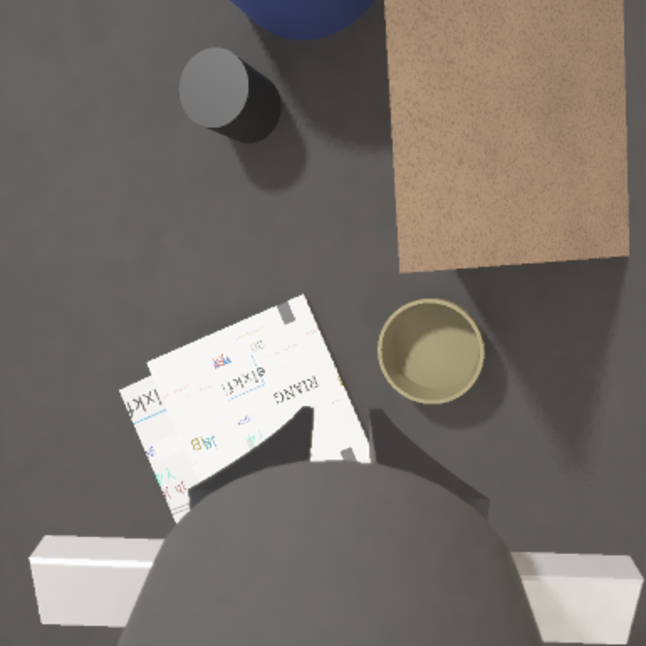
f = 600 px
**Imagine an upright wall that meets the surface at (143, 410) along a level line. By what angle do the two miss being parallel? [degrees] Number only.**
90

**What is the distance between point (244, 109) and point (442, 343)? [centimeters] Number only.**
15.5

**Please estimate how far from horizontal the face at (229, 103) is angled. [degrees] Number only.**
0

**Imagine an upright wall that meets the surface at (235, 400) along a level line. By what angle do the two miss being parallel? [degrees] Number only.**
72

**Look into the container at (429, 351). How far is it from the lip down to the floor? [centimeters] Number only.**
2.1

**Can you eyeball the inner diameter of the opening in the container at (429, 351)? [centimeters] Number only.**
4.9

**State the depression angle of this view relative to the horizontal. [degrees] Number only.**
71

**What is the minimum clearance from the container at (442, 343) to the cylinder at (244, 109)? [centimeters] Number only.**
12.3

